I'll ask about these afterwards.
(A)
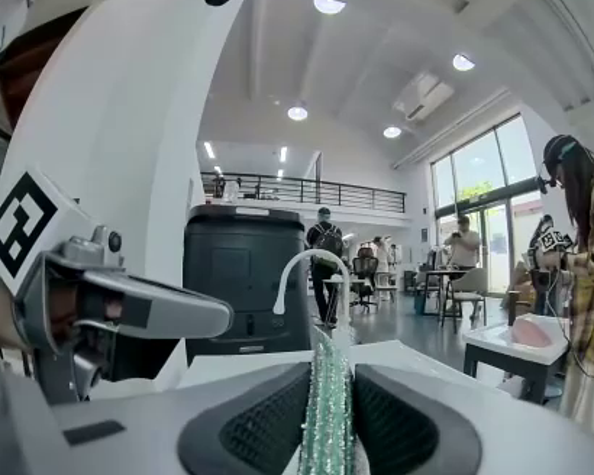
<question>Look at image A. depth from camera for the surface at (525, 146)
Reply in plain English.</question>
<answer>The distance between the lens and the surface at (525, 146) is 2.77 meters.</answer>
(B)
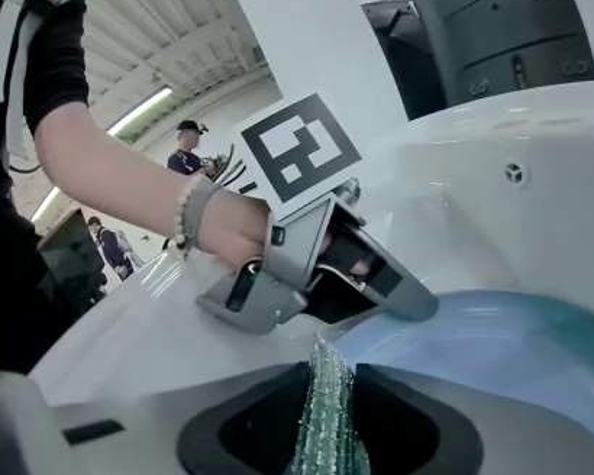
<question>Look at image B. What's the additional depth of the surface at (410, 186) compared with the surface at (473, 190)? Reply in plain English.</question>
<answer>Subtracting the depth of the surface at (473, 190) from that of the surface at (410, 186) gives 0.12 meters.</answer>
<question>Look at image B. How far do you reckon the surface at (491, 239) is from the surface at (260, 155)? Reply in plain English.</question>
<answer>The straight-line distance between the surface at (491, 239) and the surface at (260, 155) is 0.22 meters.</answer>
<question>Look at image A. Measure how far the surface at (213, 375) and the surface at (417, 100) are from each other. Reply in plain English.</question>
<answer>The surface at (417, 100) lies at a distance from the surface at (213, 375) of about 6.01 meters.</answer>
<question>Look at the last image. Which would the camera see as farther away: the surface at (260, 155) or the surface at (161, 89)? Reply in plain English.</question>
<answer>Between the surface at (260, 155) and the surface at (161, 89), the object deeper in the scene is the surface at (161, 89).</answer>
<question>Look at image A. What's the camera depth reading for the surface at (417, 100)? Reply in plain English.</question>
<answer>The depth at the surface at (417, 100) is 4.25 meters.</answer>
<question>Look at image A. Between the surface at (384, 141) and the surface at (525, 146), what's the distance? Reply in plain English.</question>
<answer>The actual distance between the surface at (384, 141) and the surface at (525, 146) is close to 4.06 meters.</answer>
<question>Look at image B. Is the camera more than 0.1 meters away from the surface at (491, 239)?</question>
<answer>yep</answer>
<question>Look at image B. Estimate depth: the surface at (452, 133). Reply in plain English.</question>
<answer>From the look of it, the surface at (452, 133) is 0.21 meters from the camera.</answer>
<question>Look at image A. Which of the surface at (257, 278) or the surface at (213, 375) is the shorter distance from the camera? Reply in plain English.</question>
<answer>Of the surface at (257, 278) and the surface at (213, 375), the one in front from the camera's view is the surface at (213, 375).</answer>
